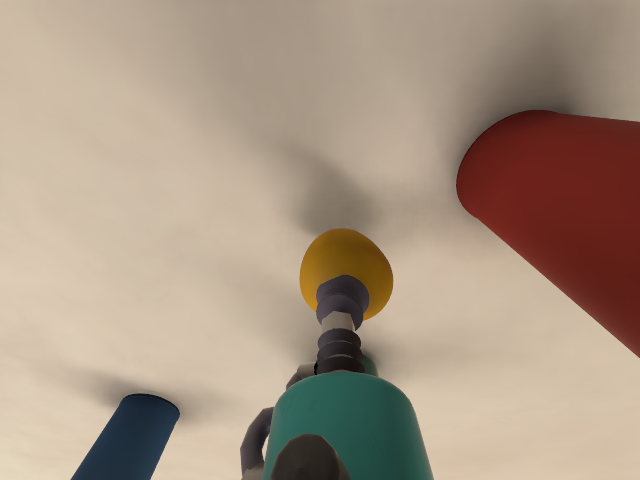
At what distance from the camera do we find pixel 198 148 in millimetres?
156

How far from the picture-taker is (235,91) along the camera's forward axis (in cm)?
14.1

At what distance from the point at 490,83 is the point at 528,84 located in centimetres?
2.0

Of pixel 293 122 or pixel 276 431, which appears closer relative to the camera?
pixel 276 431

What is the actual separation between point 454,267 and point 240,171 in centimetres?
16.7

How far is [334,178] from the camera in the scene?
0.16 meters

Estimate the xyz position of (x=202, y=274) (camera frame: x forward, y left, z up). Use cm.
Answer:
(20.5, 9.3, -2.7)

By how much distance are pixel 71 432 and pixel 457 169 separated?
541 mm

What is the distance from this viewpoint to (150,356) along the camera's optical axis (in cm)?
25.8

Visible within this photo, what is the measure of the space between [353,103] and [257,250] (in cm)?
11.6

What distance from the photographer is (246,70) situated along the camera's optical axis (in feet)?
0.45

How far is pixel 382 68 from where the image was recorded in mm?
134

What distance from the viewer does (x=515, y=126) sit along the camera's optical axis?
0.13 meters

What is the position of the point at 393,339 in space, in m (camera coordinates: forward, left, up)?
(0.238, -0.067, -0.091)

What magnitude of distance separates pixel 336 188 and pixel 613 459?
53.3 cm

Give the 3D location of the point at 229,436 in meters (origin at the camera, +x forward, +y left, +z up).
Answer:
(0.339, 0.118, -0.256)

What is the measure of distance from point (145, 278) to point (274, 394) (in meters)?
0.18

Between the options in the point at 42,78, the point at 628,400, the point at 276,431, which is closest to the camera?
the point at 276,431

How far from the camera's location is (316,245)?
0.13 meters

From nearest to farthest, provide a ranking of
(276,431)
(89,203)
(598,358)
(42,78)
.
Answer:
(276,431) → (42,78) → (89,203) → (598,358)

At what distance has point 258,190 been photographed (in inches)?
6.64

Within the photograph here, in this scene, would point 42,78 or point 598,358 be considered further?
point 598,358
